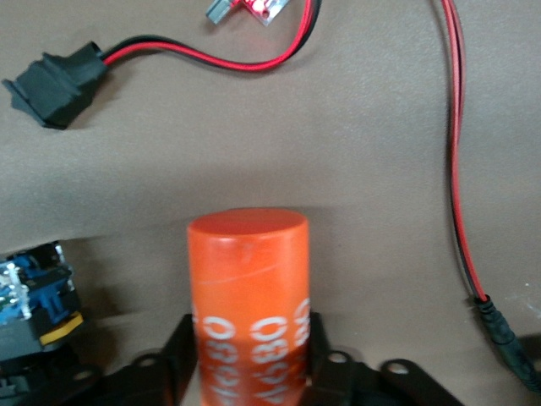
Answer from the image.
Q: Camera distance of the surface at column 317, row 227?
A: 15.2 cm
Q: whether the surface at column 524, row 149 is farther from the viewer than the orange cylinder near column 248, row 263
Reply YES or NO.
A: YES
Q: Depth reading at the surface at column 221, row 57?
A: 13.7 cm
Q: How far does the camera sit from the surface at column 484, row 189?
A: 15.1 cm
